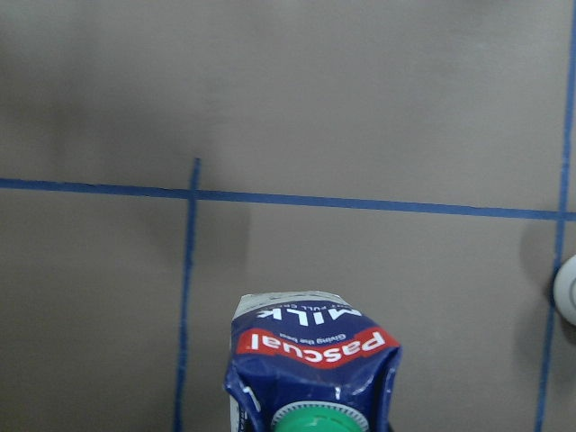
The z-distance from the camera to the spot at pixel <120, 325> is 17.0 inches.
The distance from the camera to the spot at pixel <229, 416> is 17.5 inches.
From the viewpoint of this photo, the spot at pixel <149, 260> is 17.0 inches away.
